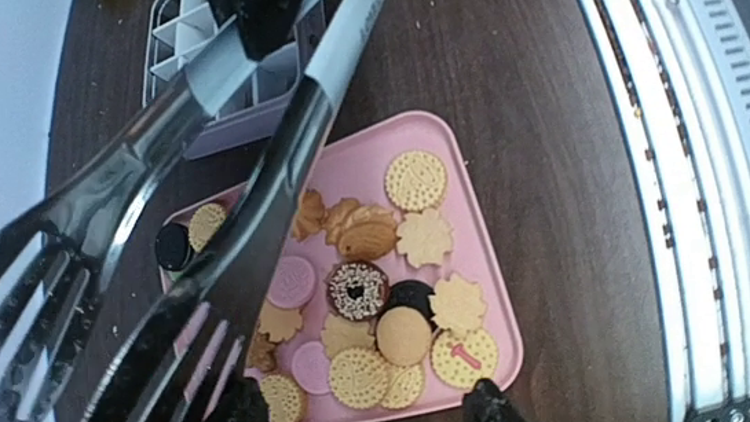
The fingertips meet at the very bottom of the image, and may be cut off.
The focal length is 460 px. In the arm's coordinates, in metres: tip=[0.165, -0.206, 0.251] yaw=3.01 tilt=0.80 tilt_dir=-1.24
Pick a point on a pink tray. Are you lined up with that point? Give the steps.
Pink tray: pixel (350, 169)
Spot straight below the gripper: (506, 321)
Gap right in the picture ≈ -0.119 m
Gap up in the picture ≈ 0.120 m
Picture right, in the arm's axes = (cos(yaw), sin(yaw)) = (cos(3.01), sin(3.01)) = (-0.991, 0.131)
Picture up, in the arm's axes = (-sin(yaw), cos(yaw)) = (-0.131, -0.991)
Move = gap right × picture right + gap up × picture up = -0.119 × (-0.991, 0.131) + 0.120 × (-0.131, -0.991) = (0.102, -0.135) m
Target = tip + move = (0.165, -0.206) + (0.102, -0.135) = (0.267, -0.341) m
Distance to move = √(0.102² + (-0.135)²) = 0.169 m
Lined up (within 0.02 m)? 0.169 ≥ 0.02, so no
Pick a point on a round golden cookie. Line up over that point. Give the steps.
Round golden cookie: pixel (401, 330)
Spot straight below the gripper: (506, 321)
Gap right in the picture ≈ -0.070 m
Gap up in the picture ≈ -0.005 m
Picture right, in the arm's axes = (cos(yaw), sin(yaw)) = (cos(3.01), sin(3.01)) = (-0.991, 0.131)
Picture up, in the arm's axes = (-sin(yaw), cos(yaw)) = (-0.131, -0.991)
Move = gap right × picture right + gap up × picture up = -0.070 × (-0.991, 0.131) + (-0.005) × (-0.131, -0.991) = (0.070, -0.004) m
Target = tip + move = (0.165, -0.206) + (0.070, -0.004) = (0.235, -0.210) m
Distance to move = √(0.070² + (-0.004)²) = 0.070 m
Lined up before moving (within 0.02 m)? 0.070 ≥ 0.02, so no
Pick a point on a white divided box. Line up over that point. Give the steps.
White divided box: pixel (180, 18)
Spot straight below the gripper: (506, 321)
Gap right in the picture ≈ -0.284 m
Gap up in the picture ≈ 0.282 m
Picture right, in the arm's axes = (cos(yaw), sin(yaw)) = (cos(3.01), sin(3.01)) = (-0.991, 0.131)
Picture up, in the arm's axes = (-sin(yaw), cos(yaw)) = (-0.131, -0.991)
Move = gap right × picture right + gap up × picture up = -0.284 × (-0.991, 0.131) + 0.282 × (-0.131, -0.991) = (0.245, -0.317) m
Target = tip + move = (0.165, -0.206) + (0.245, -0.317) = (0.410, -0.523) m
Distance to move = √(0.245² + (-0.317)²) = 0.401 m
Lined up before moving (within 0.02 m)? 0.401 ≥ 0.02, so no
